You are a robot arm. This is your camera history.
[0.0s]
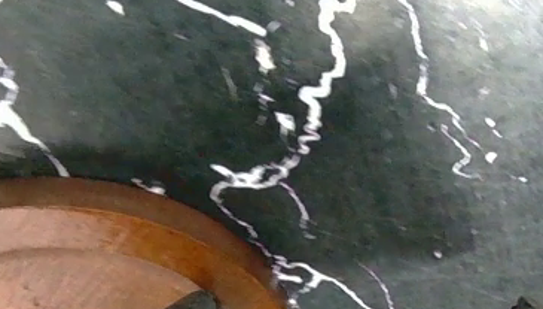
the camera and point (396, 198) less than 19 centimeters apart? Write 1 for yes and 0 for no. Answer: 1
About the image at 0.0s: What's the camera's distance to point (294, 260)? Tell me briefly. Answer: Point (294, 260) sits about 15.7 centimeters away.
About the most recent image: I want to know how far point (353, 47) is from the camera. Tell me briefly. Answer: Looks like 13.0 centimeters.
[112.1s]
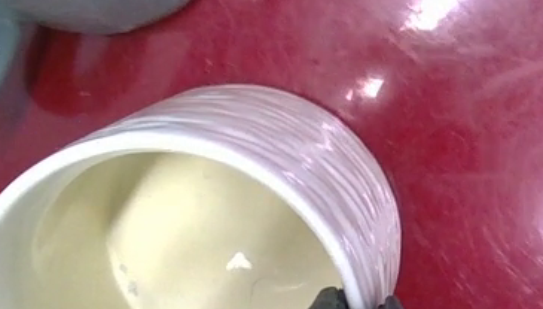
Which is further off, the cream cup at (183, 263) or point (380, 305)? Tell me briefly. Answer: I'd go with the cream cup at (183, 263).
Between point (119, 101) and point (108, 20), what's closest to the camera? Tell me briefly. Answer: Point (108, 20) is the nearer one.
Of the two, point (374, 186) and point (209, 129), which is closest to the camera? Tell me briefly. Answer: Looks like point (209, 129).
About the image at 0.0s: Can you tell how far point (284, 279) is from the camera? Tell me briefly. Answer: Close to 16.0 centimeters.
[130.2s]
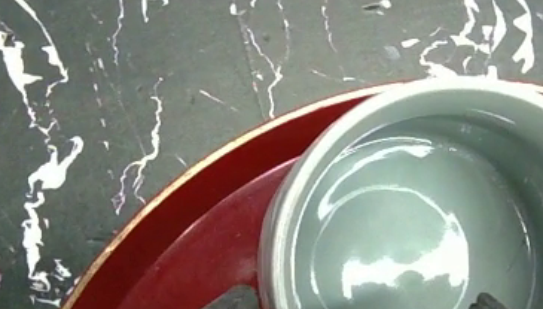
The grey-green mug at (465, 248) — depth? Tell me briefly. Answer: I'd estimate 17.6 centimeters.
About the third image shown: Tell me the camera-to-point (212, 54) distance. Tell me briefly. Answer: It's roughly 24.2 centimeters from the lens.
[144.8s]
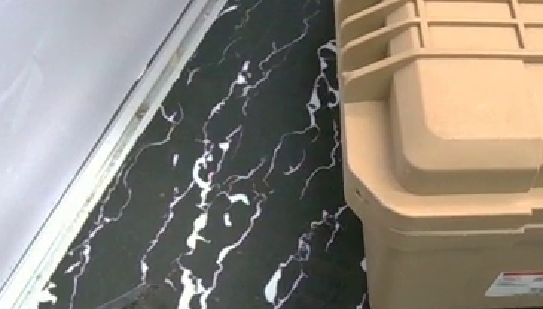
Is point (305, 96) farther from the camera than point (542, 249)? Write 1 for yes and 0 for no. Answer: 1
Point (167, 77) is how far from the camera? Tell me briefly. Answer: The depth is 57.8 centimeters.
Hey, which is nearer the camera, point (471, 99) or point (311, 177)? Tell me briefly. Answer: Point (471, 99).
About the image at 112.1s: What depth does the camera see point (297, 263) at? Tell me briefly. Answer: Looks like 18.3 centimeters.
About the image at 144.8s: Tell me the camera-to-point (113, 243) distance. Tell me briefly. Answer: Depth: 48.6 centimeters.
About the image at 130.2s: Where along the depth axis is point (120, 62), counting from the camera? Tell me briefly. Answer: Its depth is about 24.3 centimeters.
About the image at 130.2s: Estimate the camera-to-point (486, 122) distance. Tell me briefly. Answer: Maybe 15.8 centimeters.
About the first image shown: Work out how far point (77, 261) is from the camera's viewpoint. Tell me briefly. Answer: 14.5 centimeters.
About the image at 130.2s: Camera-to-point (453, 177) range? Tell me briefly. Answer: Roughly 17.5 centimeters.
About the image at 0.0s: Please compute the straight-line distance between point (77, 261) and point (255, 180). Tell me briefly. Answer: 4.2 centimeters
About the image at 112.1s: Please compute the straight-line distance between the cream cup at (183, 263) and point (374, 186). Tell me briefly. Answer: Estimated: 5.8 centimeters.
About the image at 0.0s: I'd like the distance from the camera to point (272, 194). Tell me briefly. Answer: It's 14.7 centimeters away.
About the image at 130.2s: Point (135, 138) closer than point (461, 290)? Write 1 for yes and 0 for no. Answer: 0
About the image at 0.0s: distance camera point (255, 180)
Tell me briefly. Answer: Maybe 14.5 centimeters.
